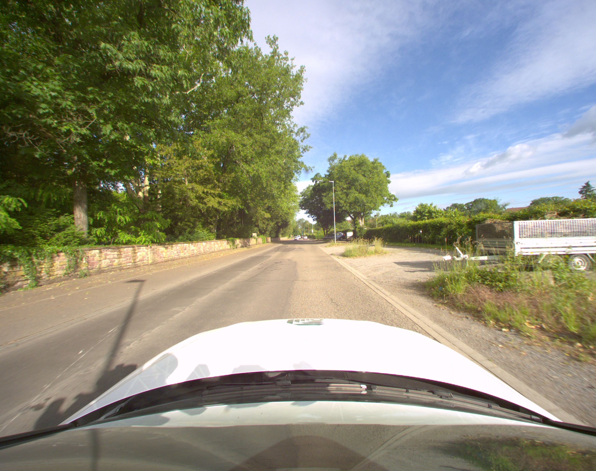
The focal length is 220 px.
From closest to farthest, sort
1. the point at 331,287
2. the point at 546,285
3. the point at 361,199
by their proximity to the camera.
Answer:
the point at 546,285 → the point at 331,287 → the point at 361,199

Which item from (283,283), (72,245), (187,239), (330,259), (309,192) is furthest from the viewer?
(309,192)

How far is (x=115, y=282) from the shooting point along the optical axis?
7.90m

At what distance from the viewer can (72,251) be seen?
8479 millimetres

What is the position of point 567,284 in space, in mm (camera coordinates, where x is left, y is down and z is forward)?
(-4507, 836, 3783)

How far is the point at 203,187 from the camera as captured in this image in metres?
21.0

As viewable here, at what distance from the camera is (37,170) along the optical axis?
10371 mm

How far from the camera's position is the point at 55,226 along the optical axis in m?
8.98

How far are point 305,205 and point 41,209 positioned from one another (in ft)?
157

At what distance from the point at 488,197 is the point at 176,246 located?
22904 mm

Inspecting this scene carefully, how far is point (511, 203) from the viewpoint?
1539 centimetres

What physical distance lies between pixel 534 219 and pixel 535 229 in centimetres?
27

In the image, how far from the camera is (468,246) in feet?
16.5

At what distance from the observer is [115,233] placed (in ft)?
42.3

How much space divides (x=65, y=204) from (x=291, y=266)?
11003 millimetres

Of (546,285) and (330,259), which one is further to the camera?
(330,259)

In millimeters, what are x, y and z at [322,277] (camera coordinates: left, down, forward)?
(-699, 1525, 7894)

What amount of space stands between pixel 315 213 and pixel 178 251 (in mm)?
45246

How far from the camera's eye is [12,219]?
601 cm

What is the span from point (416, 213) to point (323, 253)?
1053cm

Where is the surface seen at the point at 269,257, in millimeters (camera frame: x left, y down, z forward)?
(2326, 1649, 15913)

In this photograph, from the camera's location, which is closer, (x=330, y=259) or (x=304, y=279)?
(x=304, y=279)
